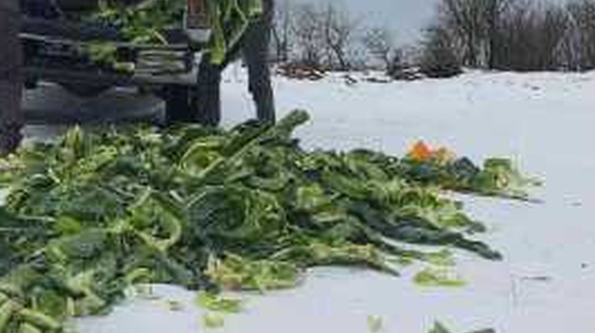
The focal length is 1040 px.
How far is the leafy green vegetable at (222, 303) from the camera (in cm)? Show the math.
Edges: (196, 299), (242, 307)
Physical size ≈ 15.6 cm
Size in pixels = √((242 - 196)² + (307 - 299)²) = 47 px
Distance = focal length · physical size / size in pixels = 1040 · 15.6 / 47 = 345.2 cm
